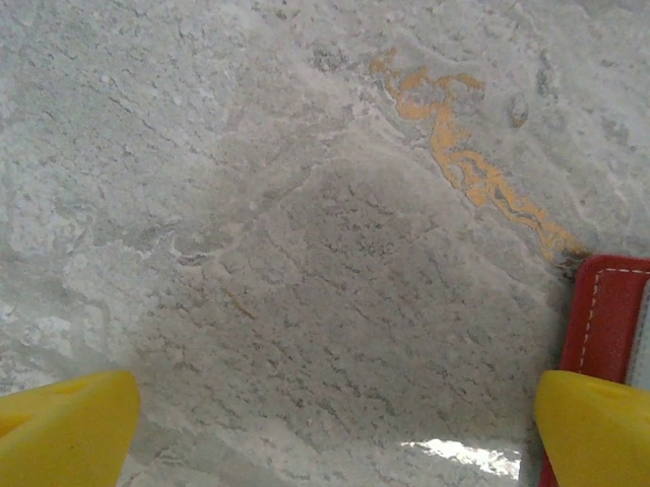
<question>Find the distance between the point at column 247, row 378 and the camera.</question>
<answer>Roughly 10.4 cm</answer>
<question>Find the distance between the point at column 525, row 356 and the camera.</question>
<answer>Roughly 10.0 cm</answer>
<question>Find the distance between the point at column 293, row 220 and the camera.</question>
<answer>Roughly 10.0 cm</answer>
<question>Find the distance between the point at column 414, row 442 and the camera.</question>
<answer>Roughly 10.3 cm</answer>
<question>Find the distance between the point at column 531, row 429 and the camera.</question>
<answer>Roughly 10.2 cm</answer>
